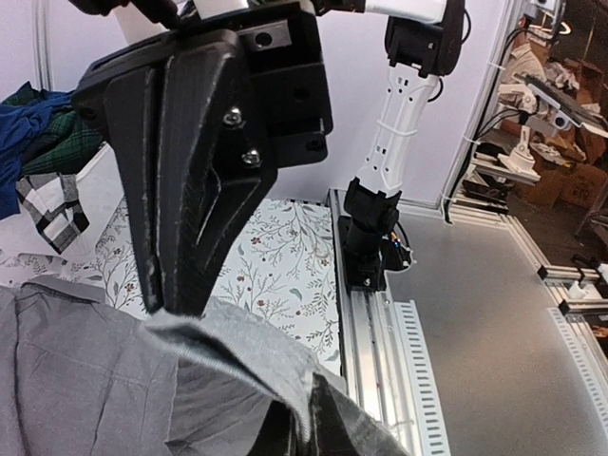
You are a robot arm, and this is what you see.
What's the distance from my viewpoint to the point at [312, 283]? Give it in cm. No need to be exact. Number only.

52

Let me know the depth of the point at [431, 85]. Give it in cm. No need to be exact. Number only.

37

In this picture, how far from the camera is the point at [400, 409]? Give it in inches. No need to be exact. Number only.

14

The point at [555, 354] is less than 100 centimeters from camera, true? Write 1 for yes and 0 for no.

1

